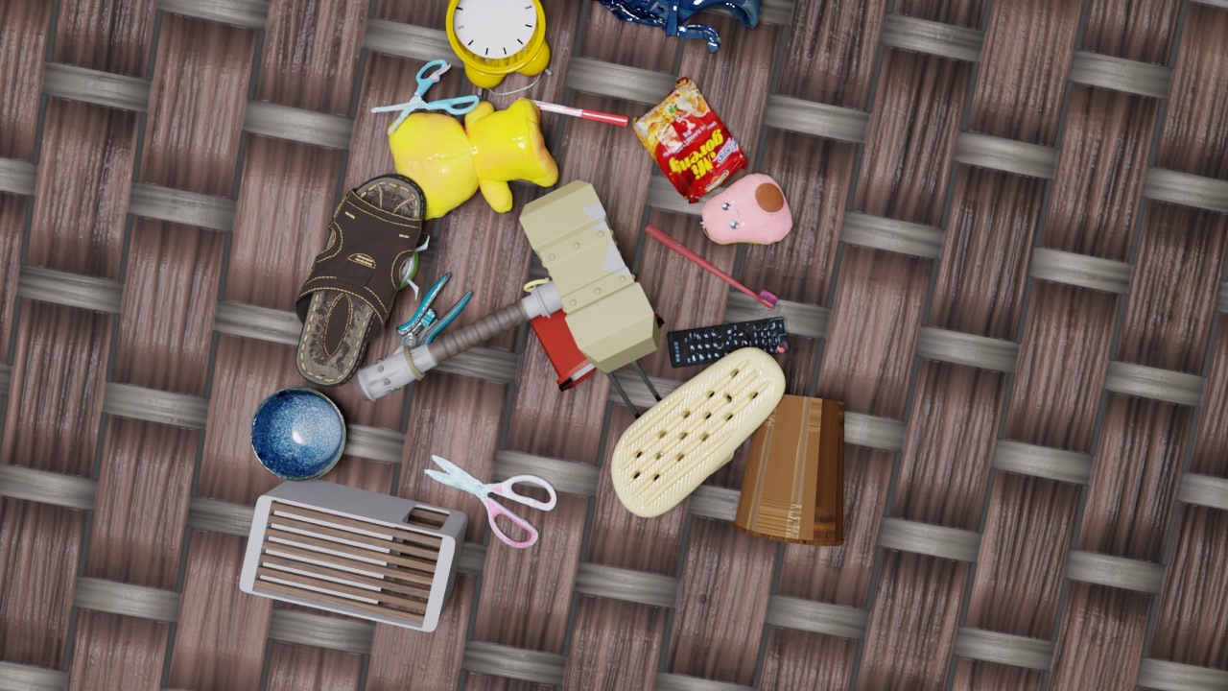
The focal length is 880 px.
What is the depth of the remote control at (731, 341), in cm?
110.6
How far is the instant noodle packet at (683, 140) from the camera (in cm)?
108.1
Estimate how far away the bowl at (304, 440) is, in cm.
107.7
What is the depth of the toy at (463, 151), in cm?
105.0
